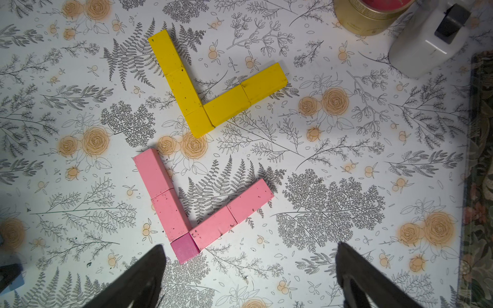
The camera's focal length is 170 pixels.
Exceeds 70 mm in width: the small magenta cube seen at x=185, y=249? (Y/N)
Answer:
N
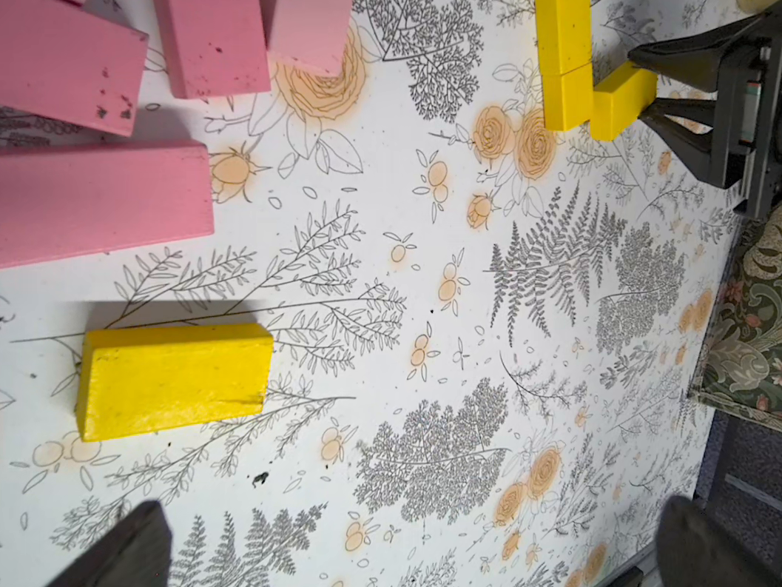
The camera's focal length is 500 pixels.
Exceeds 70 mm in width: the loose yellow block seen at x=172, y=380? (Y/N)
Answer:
N
